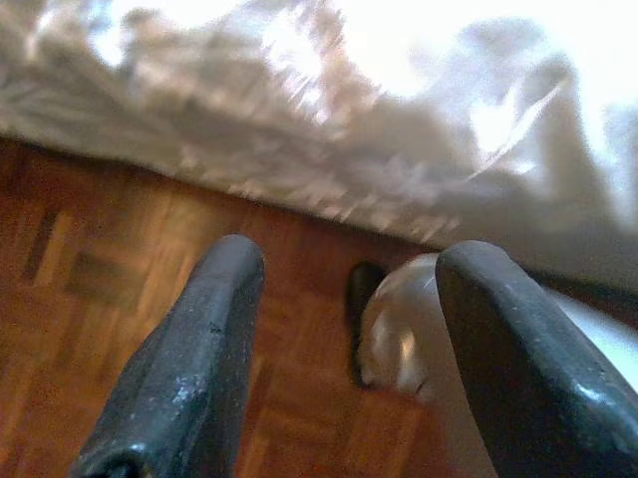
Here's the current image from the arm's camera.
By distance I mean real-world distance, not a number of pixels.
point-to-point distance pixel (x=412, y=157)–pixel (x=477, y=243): 19.0 cm
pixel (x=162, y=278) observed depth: 67.6 cm
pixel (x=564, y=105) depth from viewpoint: 24.6 cm
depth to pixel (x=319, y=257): 68.2 cm
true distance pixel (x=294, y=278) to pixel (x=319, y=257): 5.6 cm
